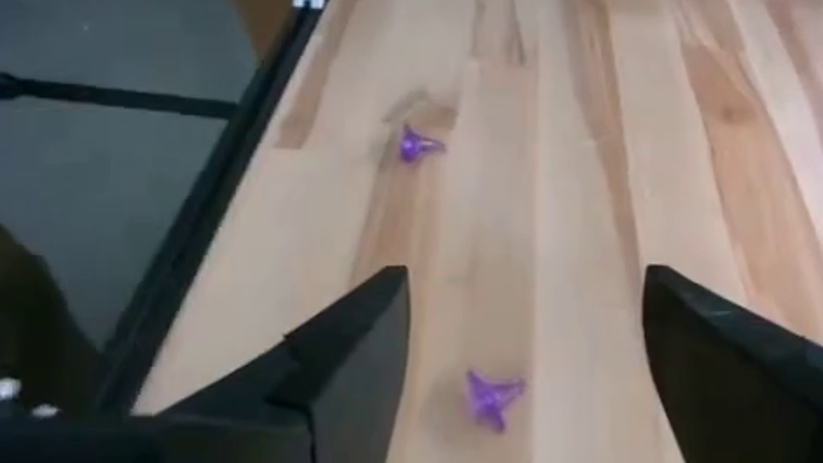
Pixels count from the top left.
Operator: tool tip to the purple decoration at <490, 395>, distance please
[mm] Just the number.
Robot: 112
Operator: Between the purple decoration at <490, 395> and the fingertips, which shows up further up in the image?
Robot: the fingertips
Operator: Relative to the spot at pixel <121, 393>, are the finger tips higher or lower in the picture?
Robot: higher
